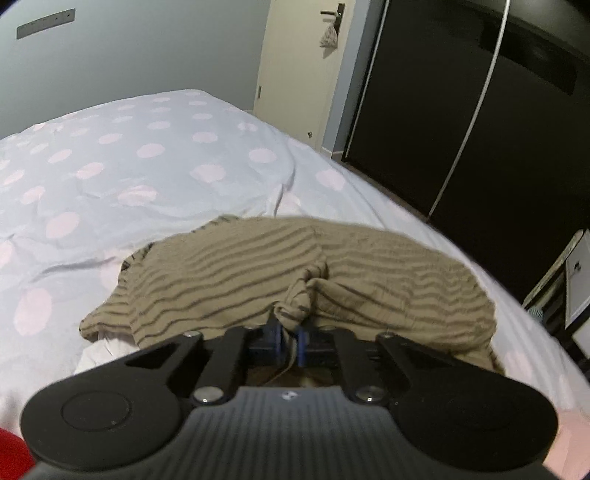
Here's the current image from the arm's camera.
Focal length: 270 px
When the point at (204, 49) and the point at (508, 300) are compared by distance to the camera, the closer is the point at (508, 300).
The distance between the lens and the point at (201, 194) is 467 millimetres.
By my estimate, the point at (197, 180) is 499 millimetres from the camera.
The distance between the camera and the point at (443, 93) comes out to 1090 millimetres.
